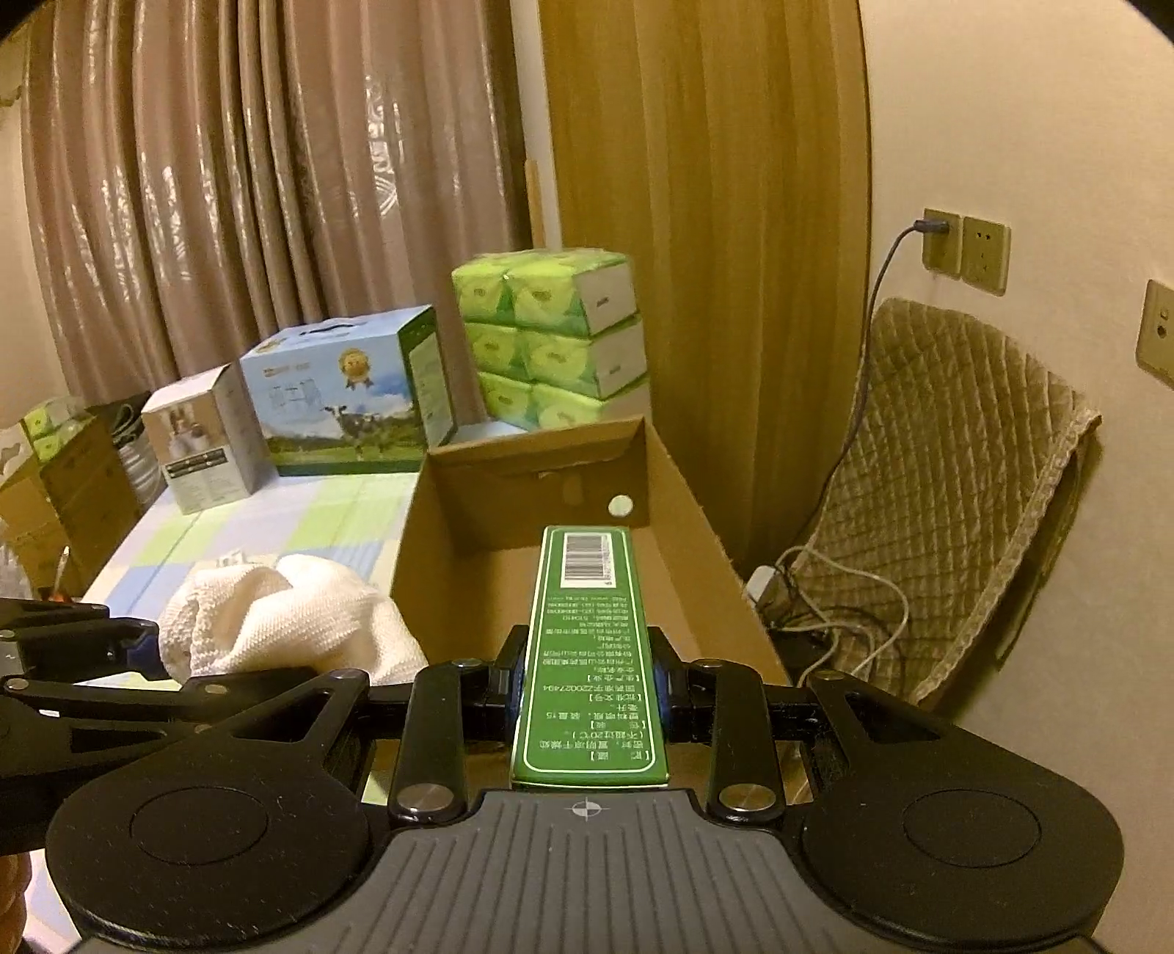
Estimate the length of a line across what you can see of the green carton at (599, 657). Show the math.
True size ≈ 2.5 cm
Edges: (526, 657), (651, 657)
Size in the image = 651 - 526 = 125 px
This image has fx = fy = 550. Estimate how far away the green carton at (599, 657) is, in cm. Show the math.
Distance = focal length · true size / size in the image = 550 · 2.5 / 125 = 11.0 cm
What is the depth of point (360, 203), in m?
1.29
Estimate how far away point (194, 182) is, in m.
1.12
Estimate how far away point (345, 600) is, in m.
0.18
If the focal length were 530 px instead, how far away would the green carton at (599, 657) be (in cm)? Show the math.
Distance = focal length · true size / size in the image = 530 · 2.5 / 125 = 10.6 cm
